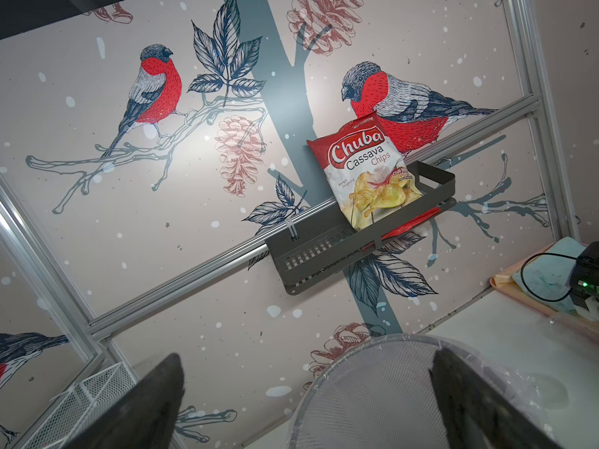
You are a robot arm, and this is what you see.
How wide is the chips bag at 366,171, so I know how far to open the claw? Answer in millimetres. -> about 163 millimetres
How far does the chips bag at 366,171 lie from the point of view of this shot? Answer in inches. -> about 21.2 inches
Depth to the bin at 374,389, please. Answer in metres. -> about 0.364 metres
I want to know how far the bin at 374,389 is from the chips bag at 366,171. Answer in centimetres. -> about 37.1 centimetres
